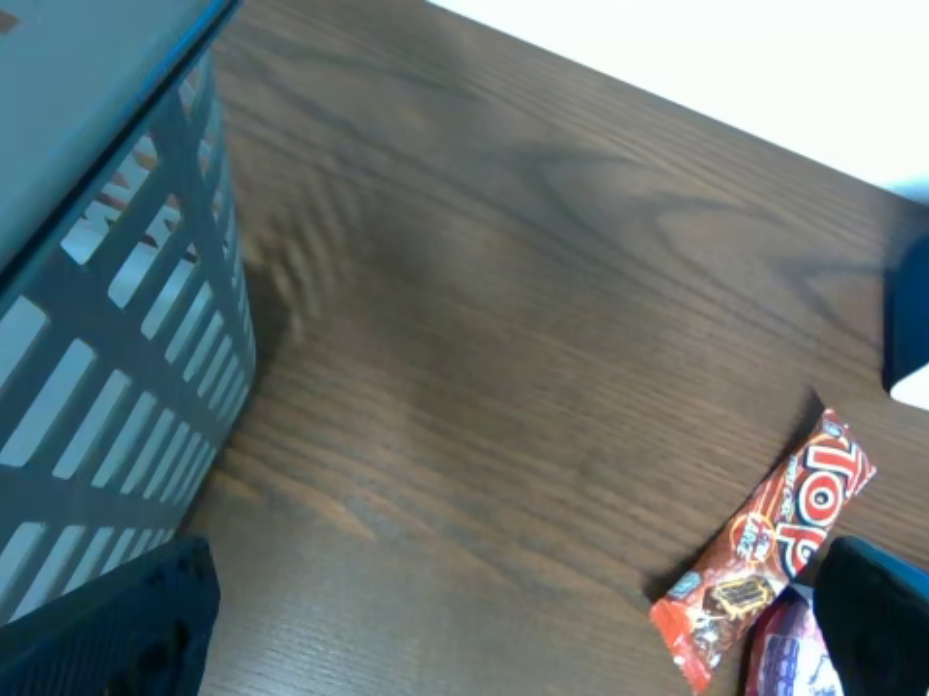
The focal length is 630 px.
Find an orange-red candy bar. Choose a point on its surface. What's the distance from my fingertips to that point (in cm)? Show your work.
Where the fingertips would meet: at (508, 571), depth ≈ 9.5 cm
Orange-red candy bar: at (771, 538), depth ≈ 34.7 cm
Ahead = object depth − fingertip depth = 34.7 − 9.5 = 25.2 cm
Right of the fingertips ≈ 14.3 cm
Down from the fingertips ≈ 7.1 cm
Distance = √(ahead² + right² + down²) = √(25.2² + 14.3² + 7.1²) = 29.8 cm
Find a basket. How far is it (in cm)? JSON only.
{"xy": [74, 327], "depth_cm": 13.8}
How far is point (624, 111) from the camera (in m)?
0.442
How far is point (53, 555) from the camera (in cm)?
17.2
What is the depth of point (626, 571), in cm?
34.7
